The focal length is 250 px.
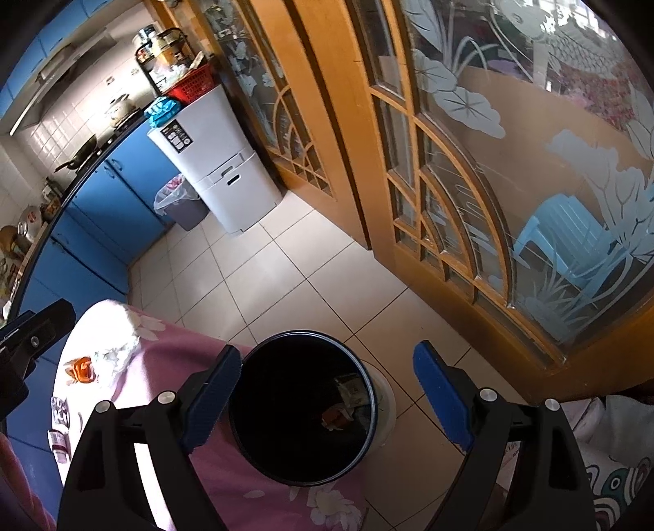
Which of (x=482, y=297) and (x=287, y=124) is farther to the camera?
(x=287, y=124)

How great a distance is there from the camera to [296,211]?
114.9cm

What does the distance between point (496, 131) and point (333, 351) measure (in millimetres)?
370

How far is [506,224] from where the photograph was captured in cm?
30.5

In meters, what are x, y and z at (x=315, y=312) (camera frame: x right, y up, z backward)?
(-0.038, -0.123, -0.850)

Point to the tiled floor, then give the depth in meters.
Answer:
[286,278], 0.964 meters

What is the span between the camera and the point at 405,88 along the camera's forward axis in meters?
0.266

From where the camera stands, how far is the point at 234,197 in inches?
41.46

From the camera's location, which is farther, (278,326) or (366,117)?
(278,326)

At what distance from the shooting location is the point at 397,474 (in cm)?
51.1

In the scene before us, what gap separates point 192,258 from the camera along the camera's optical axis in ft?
4.036

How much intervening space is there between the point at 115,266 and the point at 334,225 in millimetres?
1477

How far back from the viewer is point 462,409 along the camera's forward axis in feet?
0.208

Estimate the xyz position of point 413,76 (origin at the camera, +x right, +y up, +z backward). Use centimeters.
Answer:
(11.8, 27.2, -24.5)

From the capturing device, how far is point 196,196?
4.260ft

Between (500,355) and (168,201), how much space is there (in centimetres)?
163.0

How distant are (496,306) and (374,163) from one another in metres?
0.393

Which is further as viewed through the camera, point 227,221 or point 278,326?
point 227,221
